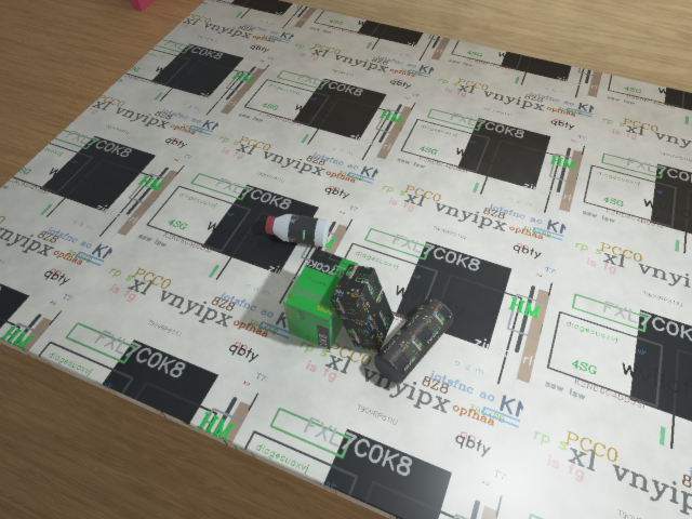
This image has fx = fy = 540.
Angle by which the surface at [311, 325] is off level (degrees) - 90 deg
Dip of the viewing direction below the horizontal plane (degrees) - 54 deg
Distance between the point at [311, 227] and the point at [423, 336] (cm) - 26.8 centimeters
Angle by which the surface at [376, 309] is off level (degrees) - 71 deg
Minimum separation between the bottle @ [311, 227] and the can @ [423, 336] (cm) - 19.9 centimeters
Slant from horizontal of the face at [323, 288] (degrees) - 0 deg
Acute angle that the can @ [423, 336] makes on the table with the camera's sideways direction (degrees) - 49 deg
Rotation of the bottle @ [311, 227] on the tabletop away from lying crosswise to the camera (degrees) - 11 deg
